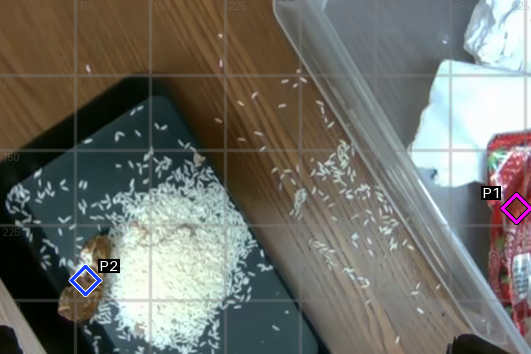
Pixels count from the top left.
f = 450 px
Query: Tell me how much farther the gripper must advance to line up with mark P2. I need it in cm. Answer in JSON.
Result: {"value_cm": 21.3}
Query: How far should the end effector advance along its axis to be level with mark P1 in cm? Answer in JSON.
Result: {"value_cm": 19.2}
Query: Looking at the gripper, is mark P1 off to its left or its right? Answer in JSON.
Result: {"value": "right"}
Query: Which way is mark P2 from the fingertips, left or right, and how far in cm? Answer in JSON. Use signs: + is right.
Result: {"right_cm": -11.8}
